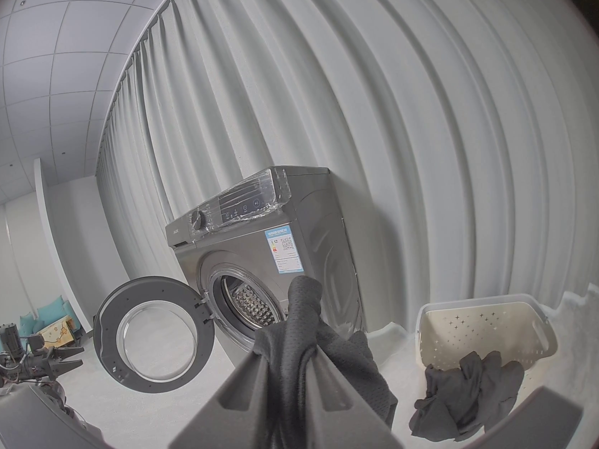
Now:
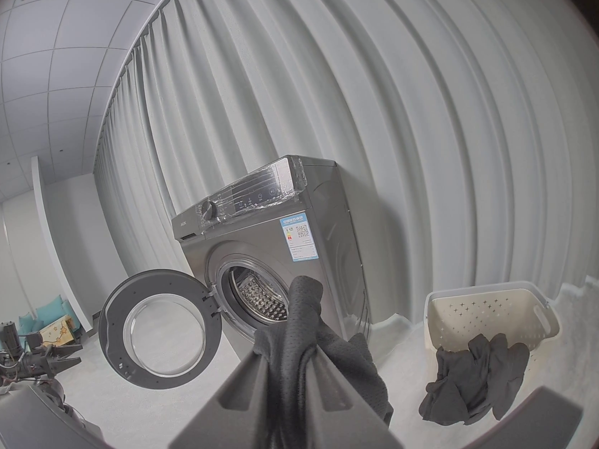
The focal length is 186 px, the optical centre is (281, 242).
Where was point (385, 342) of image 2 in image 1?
[380, 351]
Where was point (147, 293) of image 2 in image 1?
[140, 300]
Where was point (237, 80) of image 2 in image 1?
[233, 87]
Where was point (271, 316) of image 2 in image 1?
[265, 323]
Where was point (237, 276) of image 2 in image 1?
[230, 284]
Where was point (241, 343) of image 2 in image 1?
[234, 350]
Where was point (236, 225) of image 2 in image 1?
[224, 236]
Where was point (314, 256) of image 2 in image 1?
[299, 269]
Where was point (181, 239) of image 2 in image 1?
[174, 246]
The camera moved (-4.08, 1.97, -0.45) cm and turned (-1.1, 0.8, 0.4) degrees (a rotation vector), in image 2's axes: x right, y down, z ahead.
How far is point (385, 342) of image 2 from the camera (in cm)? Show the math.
Match in image 1: (380, 351)
Lens distortion: too large to triangulate
Depth ~ 75.8 cm
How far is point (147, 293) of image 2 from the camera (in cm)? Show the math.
Match in image 1: (140, 300)
Lens distortion: too large to triangulate
Depth ~ 53.7 cm
